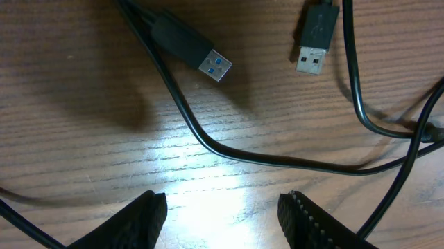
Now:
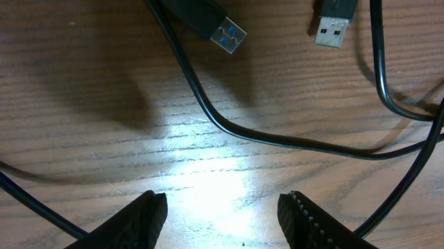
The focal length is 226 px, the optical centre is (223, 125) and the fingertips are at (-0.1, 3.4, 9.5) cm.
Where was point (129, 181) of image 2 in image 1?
[123, 202]
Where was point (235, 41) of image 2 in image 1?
[221, 70]
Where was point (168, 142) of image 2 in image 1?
[160, 163]
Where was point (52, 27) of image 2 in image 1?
[51, 61]
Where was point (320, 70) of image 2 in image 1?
[304, 93]
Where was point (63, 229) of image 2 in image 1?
out of view
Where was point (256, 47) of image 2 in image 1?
[242, 74]
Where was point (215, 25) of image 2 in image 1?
[203, 57]
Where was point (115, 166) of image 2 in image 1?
[109, 188]
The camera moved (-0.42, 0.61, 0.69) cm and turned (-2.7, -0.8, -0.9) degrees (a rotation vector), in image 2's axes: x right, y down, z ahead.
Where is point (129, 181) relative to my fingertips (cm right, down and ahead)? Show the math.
Same point in image 1: (123, 202)
Lens distortion: small
Without the rotation = (123, 202) rotated by (2.7, 0.8, 0.9) degrees = (127, 188)
Parallax in y = 188 - 181 = 7 px, too small to triangulate
Estimated depth ≈ 12.8 cm
Right of the camera = (x - centre x) × depth / focal length = (129 - 223) × 12.8 / 226 = -5.3 cm
Down from the camera = (y - centre y) × depth / focal length = (181 - 125) × 12.8 / 226 = 3.2 cm
From the fingertips = (right, down, depth) - fingertips = (-5.3, 3.2, 12.8) - (-0.1, 3.4, 9.5) = (-5.2, -0.2, 3.3) cm
Between the fingers? no
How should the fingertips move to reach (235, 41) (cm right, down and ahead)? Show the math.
Same point in image 1: (221, 70)
Lens distortion: small
Without the rotation = (221, 70) rotated by (2.7, 0.8, 0.9) degrees = (225, 59)
Parallax in y = 59 - 41 = 18 px
Pixels from centre = 59 - 125 = -66 px
Depth = (focal length × move down - pixels from centre × move ahead) / parallax = (226 × 0.61 - (-66) × 0.69) / 18 = (137.86 - (-45.54)) / 18 = 183.4 / 18 = 10.2 cm
Right of the camera = (x - centre x) × depth / focal length = (235 - 223) × 10.2 / 226 = 0.5 cm
Down from the camera = (y - centre y) × depth / focal length = (41 - 125) × 10.2 / 226 = -3.8 cm
From the fingertips = (right, down, depth) - fingertips = (0.5, -3.8, 10.2) - (-0.1, 3.4, 9.5) = (0.6, -7.2, 0.7) cm
Between the fingers? no
